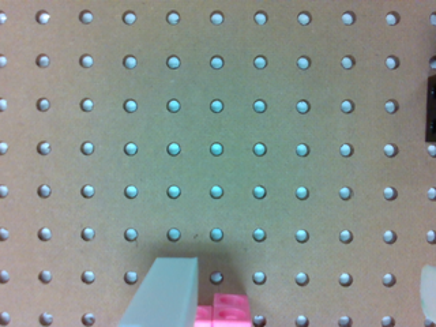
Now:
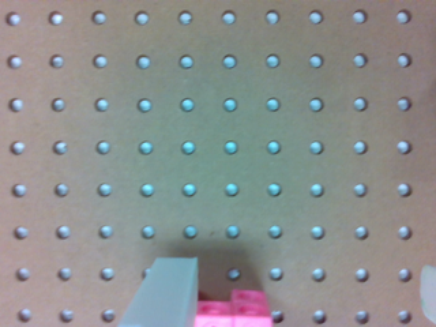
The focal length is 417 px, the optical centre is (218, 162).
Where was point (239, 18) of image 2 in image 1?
[227, 18]
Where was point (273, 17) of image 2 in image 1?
[261, 17]
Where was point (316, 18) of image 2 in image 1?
[305, 19]
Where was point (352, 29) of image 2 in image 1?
[340, 30]
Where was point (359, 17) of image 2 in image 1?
[347, 18]
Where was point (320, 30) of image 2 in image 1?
[309, 31]
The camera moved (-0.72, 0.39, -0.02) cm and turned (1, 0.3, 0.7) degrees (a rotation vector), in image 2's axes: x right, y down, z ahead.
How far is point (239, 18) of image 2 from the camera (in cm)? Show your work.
Same point in image 1: (227, 18)
Lens distortion: small
Corrected for the turn = (227, 18) rotated by (-1, -0.3, -0.7) degrees = (223, 26)
Shift in x = 223 − 239 = -16 px
Pixels from centre = 223 − 218 = 5 px
Depth = (focal length × move right − pixels from centre × move ahead) ÷ shift = (417 × (-0.72) − 5 × (-0.02)) ÷ (-16) = (-300.24 − (-0.1)) ÷ (-16) = -300.14 ÷ (-16) = 18.8 cm
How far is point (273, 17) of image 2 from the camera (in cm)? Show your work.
Same point in image 1: (261, 17)
Lens distortion: small
Corrected for the turn = (261, 17) rotated by (-1, -0.3, -0.7) degrees = (257, 25)
Shift in x = 257 − 273 = -16 px
Pixels from centre = 257 − 218 = 39 px
Depth = (focal length × move right − pixels from centre × move ahead) ÷ shift = (417 × (-0.72) − 39 × (-0.02)) ÷ (-16) = (-300.24 − (-0.78)) ÷ (-16) = -299.46 ÷ (-16) = 18.7 cm
